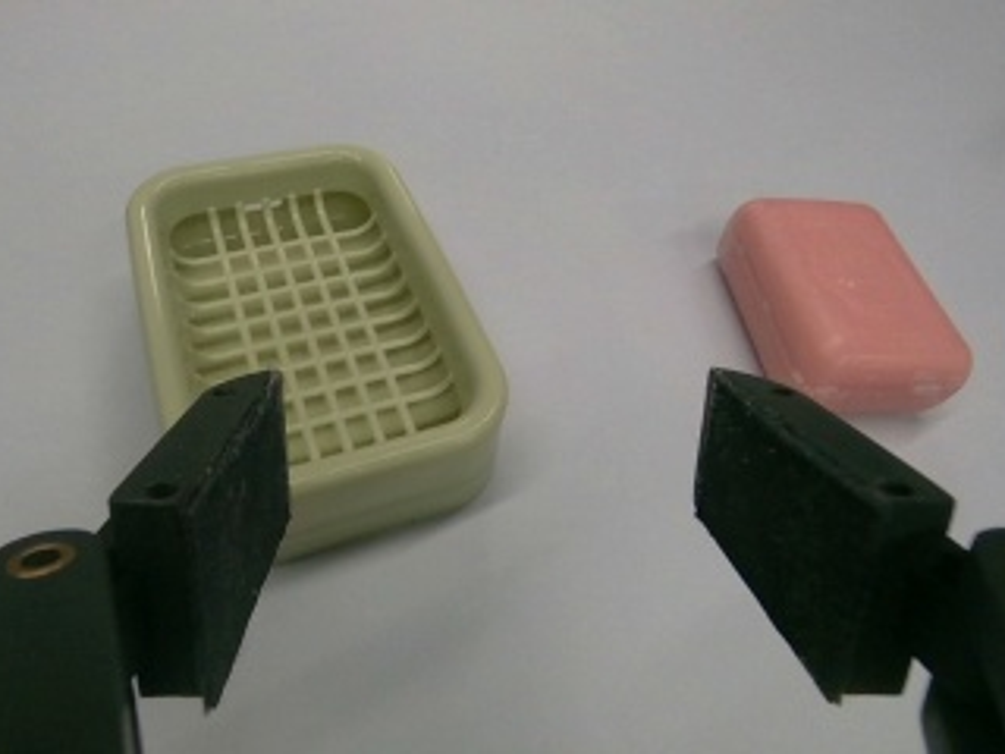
A grasp on the soap bar at pixel (x=852, y=331) requires a jaw opening of about 60 millimeters.
The distance between the camera and the soap dish at pixel (x=293, y=271) comes out to 213 millimeters.
A string stretched from the soap dish at pixel (x=293, y=271) to the soap bar at pixel (x=852, y=331) would measure 169 millimeters.
